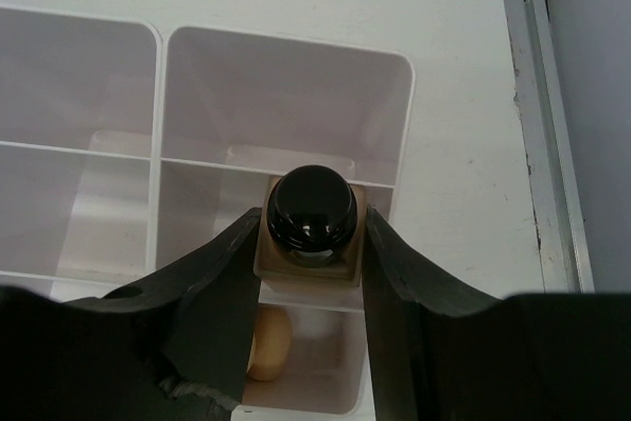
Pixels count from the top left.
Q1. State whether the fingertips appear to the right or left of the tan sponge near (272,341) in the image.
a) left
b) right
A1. b

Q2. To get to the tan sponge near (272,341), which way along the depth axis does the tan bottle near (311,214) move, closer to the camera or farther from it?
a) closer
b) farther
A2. b

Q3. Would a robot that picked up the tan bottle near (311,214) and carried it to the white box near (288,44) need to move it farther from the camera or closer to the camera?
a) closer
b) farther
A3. b

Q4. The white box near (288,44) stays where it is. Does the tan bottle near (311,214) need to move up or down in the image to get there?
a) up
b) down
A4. a

